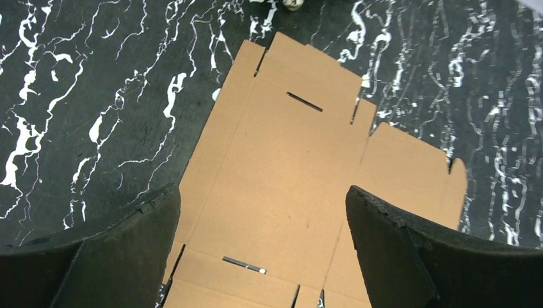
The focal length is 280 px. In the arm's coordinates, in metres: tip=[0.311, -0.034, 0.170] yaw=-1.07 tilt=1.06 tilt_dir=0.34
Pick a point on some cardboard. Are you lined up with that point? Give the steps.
Cardboard: at (283, 154)
Where the gripper would land, going straight down: (224, 195)
Error right in the picture ≈ 0.067 m
Error up in the picture ≈ 0.047 m
Picture right, in the arm's axes = (cos(yaw), sin(yaw)) = (cos(-1.07), sin(-1.07)) = (0.480, -0.877)
Picture up, in the arm's axes = (-sin(yaw), cos(yaw)) = (0.877, 0.480)
Move = error right × picture right + error up × picture up = 0.067 × (0.480, -0.877) + 0.047 × (0.877, 0.480) = (0.073, -0.036) m
Target = tip + move = (0.311, -0.034) + (0.073, -0.036) = (0.384, -0.070) m
Distance to move = √(0.073² + (-0.036)²) = 0.081 m
Lined up (within 0.02 m)? 0.081 ≥ 0.02, so no
